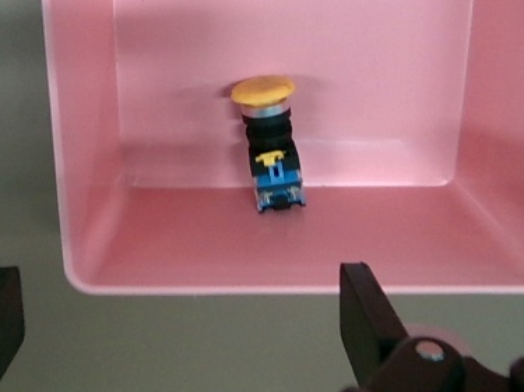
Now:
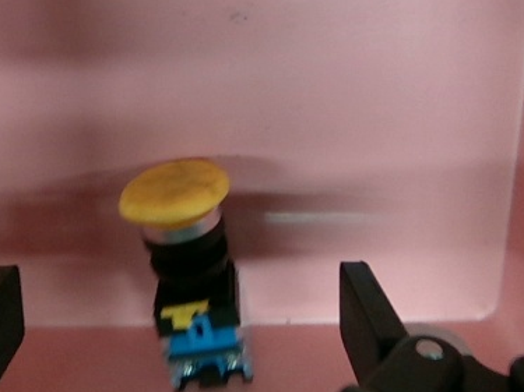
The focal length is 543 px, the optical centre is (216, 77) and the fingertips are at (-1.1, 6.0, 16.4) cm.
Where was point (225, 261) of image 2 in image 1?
[291, 133]
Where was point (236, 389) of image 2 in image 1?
[296, 212]
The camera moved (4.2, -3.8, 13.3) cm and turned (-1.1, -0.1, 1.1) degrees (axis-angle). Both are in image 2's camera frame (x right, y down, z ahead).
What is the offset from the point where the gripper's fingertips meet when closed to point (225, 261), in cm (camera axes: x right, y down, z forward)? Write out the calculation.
Same point in image 1: (291, 133)
Lens distortion: small
Without the rotation = (291, 133) rotated by (1.1, 0.1, -1.1) degrees = (293, 121)
Shift in y = 121 - 261 = -140 px
Pixels from centre = 121 - 77 = 44 px
Depth = (focal length * move down - pixels from centre * move ahead) / shift = (543 * (-3.8) - 44 * 13.3) / (-140) = (-2063.4 - 585.2) / (-140) = -2648.6 / (-140) = 18.9 cm
Right of the camera = (x - centre x) * depth / focal length = (225 - 216) * 18.9 / 543 = 0.3 cm
Down from the camera = (y - centre y) * depth / focal length = (261 - 77) * 18.9 / 543 = 6.4 cm
Offset = (right, down, depth) - fingertips = (0.3, 6.4, 18.9) - (-1.1, 6.0, 16.4) = (1.4, 0.4, 2.5) cm
Between the fingers? no
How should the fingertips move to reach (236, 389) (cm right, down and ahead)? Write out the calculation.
Same point in image 1: (296, 212)
Lens distortion: small
Without the rotation = (296, 212) rotated by (1.1, 0.1, -1.1) degrees = (299, 199)
Shift in y = 199 - 389 = -190 px
Pixels from centre = 199 - 77 = 122 px
Depth = (focal length * move down - pixels from centre * move ahead) / shift = (543 * (-3.8) - 122 * 13.3) / (-190) = (-2063.4 - 1622.6) / (-190) = -3686 / (-190) = 19.4 cm
Right of the camera: about 0.7 cm
Down from the camera: about 11.3 cm
Offset = (right, down, depth) - fingertips = (0.7, 11.3, 19.4) - (-1.1, 6.0, 16.4) = (1.8, 5.3, 3.0) cm
Between the fingers? no
